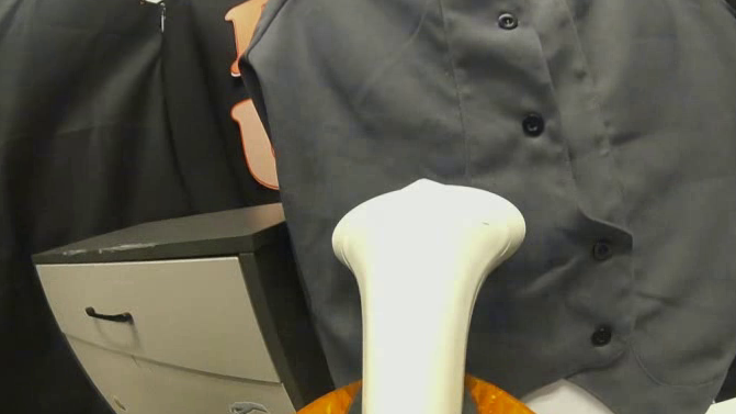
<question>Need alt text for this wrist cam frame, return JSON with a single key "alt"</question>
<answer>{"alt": "A pale, flared-top object in front of a grey buttoned garment, with a small drawer cabinet to the left"}</answer>
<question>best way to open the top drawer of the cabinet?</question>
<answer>Pull its dark handle outward</answer>
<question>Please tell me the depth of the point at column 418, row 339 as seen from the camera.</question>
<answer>About 11.1 cm.</answer>
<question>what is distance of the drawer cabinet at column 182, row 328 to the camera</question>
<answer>About 33.8 cm.</answer>
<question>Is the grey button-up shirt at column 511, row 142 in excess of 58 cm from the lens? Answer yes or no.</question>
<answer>No.</answer>
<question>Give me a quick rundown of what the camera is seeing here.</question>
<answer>A grey sleeveless-looking garment with dark buttons fills much of the right side, and a pale object with a wide flared top stands up in front of it. On the left is a light-fronted cabinet with a dark top, with black fabric behind it.</answer>
